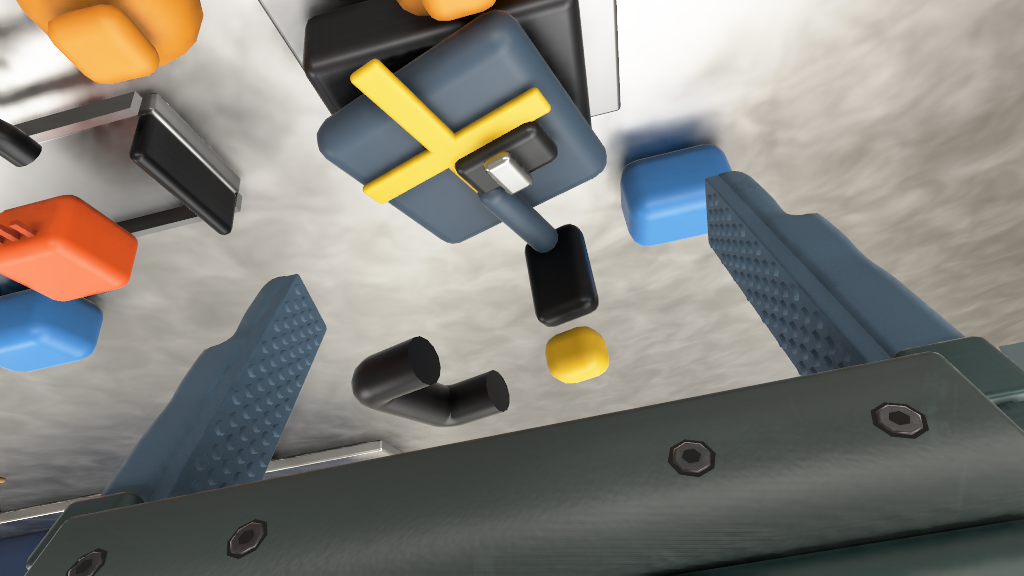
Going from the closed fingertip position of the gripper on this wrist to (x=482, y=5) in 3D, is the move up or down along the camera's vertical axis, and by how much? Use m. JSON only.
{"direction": "up", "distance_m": 0.108}

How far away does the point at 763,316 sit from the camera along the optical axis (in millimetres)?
117

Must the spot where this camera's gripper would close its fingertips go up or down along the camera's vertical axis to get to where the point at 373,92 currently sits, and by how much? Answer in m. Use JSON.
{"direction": "up", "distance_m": 0.076}

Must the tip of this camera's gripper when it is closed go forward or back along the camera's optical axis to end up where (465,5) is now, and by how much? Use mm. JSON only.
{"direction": "forward", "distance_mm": 74}

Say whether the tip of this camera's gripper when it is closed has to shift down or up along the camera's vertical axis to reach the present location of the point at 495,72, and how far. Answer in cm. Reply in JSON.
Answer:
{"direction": "up", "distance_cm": 8.7}

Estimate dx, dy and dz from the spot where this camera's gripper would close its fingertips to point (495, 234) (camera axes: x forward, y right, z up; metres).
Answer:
(0.333, -0.012, 0.039)

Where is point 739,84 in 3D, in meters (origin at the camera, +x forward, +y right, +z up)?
(0.373, 0.154, 0.137)

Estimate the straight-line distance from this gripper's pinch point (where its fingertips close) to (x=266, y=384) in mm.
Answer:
67

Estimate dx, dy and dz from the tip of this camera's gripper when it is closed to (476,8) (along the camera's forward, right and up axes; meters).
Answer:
(0.077, -0.012, 0.108)

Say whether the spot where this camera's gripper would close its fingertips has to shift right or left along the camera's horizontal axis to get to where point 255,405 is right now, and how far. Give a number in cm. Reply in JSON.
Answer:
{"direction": "left", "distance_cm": 5.3}

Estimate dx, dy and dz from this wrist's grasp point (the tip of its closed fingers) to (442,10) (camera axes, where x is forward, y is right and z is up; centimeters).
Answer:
(7.5, -2.6, 10.6)

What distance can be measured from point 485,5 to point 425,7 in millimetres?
25

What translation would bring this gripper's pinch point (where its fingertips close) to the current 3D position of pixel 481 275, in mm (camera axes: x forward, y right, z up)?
(389, -27, 4)

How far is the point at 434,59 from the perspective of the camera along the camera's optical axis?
0.805 ft

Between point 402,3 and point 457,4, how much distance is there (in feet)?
0.12

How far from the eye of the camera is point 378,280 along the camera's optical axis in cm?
52.5

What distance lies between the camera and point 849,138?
437 mm

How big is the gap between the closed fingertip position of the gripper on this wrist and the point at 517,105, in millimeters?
128

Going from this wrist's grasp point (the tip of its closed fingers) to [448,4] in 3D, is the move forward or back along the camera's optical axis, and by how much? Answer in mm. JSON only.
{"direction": "forward", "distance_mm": 73}
